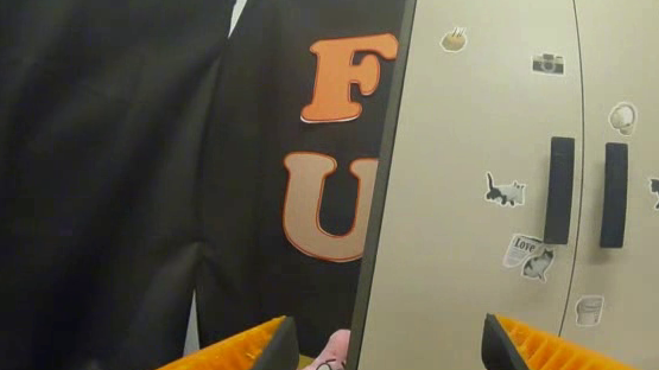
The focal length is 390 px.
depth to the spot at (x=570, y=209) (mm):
381
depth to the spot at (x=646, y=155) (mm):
367
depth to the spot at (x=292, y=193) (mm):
1110
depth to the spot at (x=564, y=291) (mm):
393
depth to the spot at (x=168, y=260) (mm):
955
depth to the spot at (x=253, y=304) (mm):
1119
